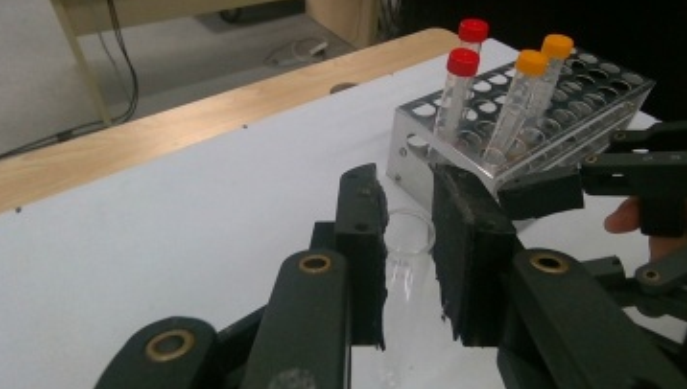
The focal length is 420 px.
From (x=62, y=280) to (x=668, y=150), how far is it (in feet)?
1.231

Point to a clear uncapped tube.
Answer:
[402,288]

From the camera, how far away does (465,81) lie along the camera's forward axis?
0.919 feet

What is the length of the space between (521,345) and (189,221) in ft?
1.011

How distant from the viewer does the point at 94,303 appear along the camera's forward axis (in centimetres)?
28.5

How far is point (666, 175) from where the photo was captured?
17.8 cm

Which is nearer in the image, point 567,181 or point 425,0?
point 567,181

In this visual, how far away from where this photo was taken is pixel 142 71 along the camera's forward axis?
184.8 centimetres

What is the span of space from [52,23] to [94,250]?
2.442 meters

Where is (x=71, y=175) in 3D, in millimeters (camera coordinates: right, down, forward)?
(-255, -18, 402)

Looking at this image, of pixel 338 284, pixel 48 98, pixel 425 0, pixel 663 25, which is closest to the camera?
pixel 338 284

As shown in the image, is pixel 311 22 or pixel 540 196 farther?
pixel 311 22

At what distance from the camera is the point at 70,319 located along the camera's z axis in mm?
277

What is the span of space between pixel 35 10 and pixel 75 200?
2.593 metres

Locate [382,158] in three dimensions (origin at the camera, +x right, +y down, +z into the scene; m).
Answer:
(0.039, -0.035, 0.403)

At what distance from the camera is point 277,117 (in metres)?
0.443

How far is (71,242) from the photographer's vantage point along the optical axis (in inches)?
12.64

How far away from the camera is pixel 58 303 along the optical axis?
284mm
